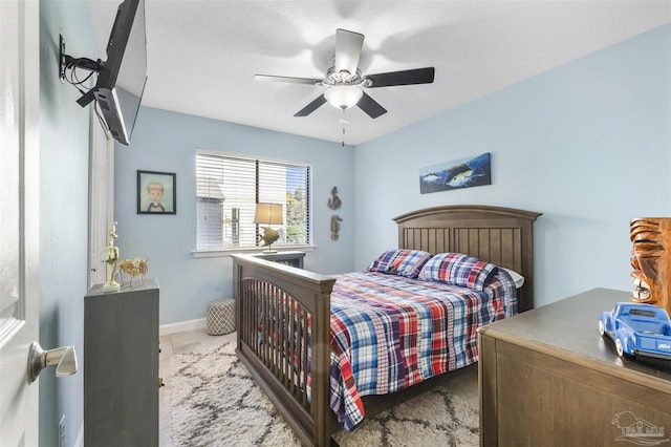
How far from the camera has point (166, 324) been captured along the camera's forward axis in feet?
10.9

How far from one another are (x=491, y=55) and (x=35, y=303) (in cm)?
291

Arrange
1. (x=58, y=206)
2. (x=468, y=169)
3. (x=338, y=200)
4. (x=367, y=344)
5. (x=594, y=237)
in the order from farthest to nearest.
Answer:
(x=338, y=200)
(x=468, y=169)
(x=594, y=237)
(x=367, y=344)
(x=58, y=206)

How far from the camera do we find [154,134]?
3.31 m

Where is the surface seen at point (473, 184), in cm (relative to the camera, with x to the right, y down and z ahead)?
(145, -41, 316)

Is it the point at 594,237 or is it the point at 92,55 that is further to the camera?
the point at 594,237

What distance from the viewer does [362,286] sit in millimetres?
2559

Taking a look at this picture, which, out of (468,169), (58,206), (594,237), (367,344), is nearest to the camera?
(58,206)

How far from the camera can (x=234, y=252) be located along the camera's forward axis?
3.76m

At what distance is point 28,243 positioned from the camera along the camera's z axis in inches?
21.9

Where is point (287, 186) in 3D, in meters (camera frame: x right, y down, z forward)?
(-0.68, -0.53, 4.30)

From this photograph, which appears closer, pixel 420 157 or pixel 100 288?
pixel 100 288

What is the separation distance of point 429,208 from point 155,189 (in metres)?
3.11

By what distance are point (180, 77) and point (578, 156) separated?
11.2ft

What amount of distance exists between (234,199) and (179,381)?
2.17m

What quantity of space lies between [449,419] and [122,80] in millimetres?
2478

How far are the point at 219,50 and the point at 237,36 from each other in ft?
0.83

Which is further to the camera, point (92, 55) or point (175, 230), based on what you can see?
point (175, 230)

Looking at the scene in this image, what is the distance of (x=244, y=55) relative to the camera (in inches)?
90.4

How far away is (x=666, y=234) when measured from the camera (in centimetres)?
89

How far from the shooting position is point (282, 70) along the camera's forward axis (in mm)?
2514

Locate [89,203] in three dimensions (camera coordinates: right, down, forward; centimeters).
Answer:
(-154, -13, 188)

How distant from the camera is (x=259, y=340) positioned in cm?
236
